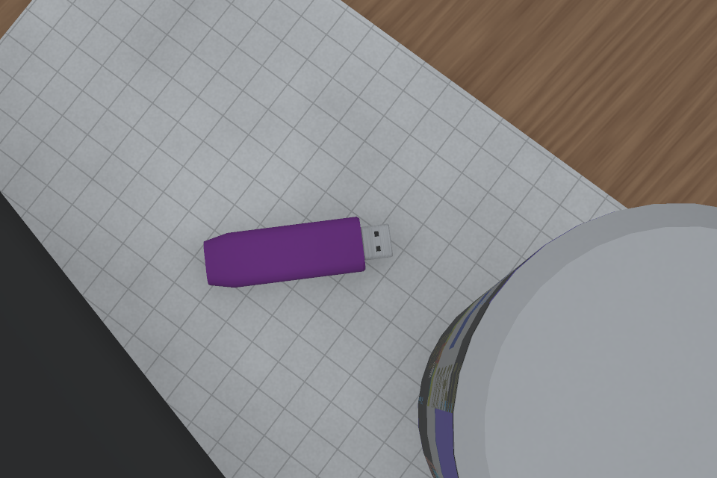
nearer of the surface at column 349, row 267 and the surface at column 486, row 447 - The surface at column 486, row 447
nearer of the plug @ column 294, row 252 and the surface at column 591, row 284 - The surface at column 591, row 284
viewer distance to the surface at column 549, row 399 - 163 mm
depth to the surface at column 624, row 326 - 164 mm
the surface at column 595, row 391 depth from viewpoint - 163 mm
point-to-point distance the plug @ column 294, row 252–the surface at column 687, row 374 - 134 mm
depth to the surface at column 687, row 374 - 163 mm
